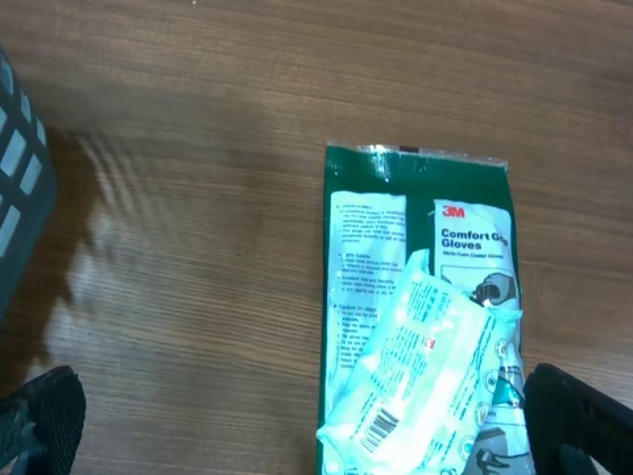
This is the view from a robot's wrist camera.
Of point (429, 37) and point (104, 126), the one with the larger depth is point (429, 37).
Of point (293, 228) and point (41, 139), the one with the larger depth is point (293, 228).
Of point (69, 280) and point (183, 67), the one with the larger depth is point (183, 67).
